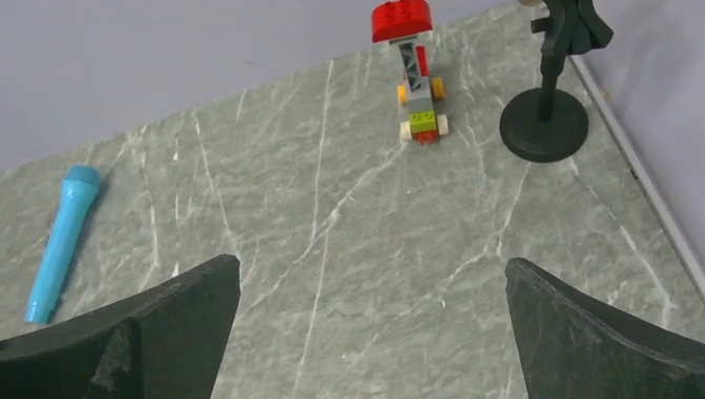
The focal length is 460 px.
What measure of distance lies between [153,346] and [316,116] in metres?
0.617

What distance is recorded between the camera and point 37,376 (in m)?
0.069

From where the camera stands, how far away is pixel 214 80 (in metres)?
0.743

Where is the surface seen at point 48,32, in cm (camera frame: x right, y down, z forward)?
(-39.7, -21.8, 63.0)

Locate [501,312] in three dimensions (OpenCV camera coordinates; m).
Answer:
(0.167, 0.127, 0.497)

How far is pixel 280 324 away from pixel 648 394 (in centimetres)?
53.4

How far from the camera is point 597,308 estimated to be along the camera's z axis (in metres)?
0.094

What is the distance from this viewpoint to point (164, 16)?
0.634 m

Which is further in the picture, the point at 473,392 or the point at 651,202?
the point at 651,202

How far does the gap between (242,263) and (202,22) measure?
0.336m

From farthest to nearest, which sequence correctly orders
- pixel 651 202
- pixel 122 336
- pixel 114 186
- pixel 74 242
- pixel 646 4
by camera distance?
1. pixel 114 186
2. pixel 74 242
3. pixel 651 202
4. pixel 646 4
5. pixel 122 336

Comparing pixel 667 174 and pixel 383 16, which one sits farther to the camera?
pixel 667 174

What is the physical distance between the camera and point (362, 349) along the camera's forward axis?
0.523 m

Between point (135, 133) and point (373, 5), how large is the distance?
17.38 inches

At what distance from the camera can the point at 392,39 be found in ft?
1.559

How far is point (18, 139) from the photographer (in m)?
0.783

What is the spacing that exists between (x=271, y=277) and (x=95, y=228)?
0.314 metres

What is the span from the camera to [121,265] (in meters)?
0.673

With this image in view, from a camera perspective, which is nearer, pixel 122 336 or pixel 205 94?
pixel 122 336

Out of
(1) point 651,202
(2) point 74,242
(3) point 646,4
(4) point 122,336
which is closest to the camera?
(4) point 122,336

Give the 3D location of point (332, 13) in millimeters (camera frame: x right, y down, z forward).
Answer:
(-27, -269, 671)

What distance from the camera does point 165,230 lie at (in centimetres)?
67.9

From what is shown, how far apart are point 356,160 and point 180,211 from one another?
10.57 inches
